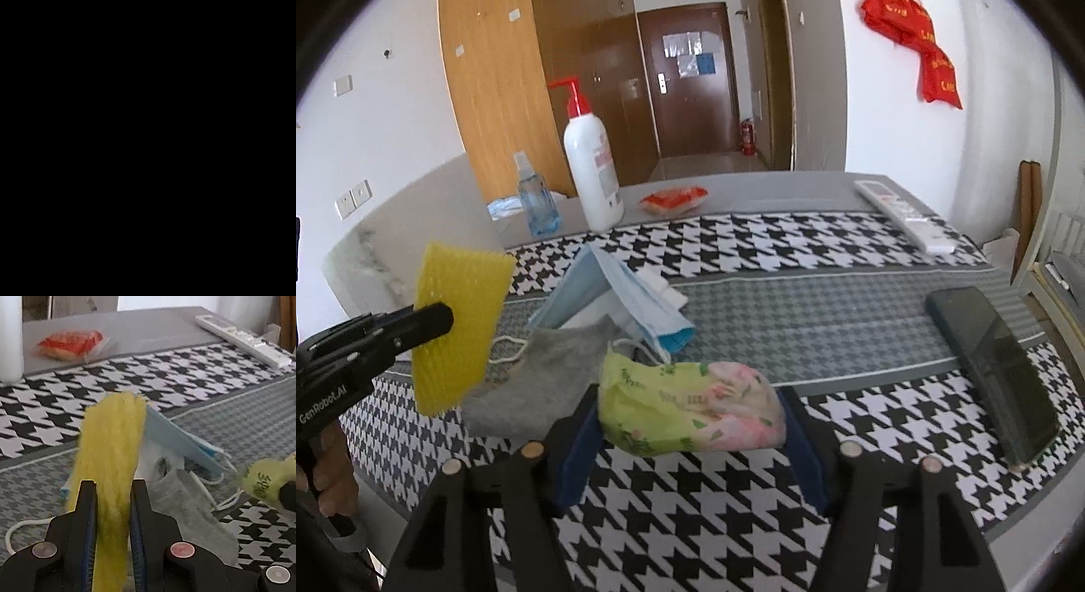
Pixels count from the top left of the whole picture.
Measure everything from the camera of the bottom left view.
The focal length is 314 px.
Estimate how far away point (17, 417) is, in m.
0.285
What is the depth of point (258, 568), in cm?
17.8
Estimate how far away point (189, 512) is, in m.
0.192
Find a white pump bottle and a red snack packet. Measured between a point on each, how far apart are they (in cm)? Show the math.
White pump bottle: at (3, 299), depth: about 27.7 cm
Red snack packet: at (69, 345), depth: about 37.6 cm
Offset in the image plane: about 6.0 cm
Depth offset = 37.6 - 27.7 = 9.9 cm
Total distance = sqrt(offset in the image plane^2 + depth offset^2) = sqrt(6.0^2 + 9.9^2) = 11.6 cm
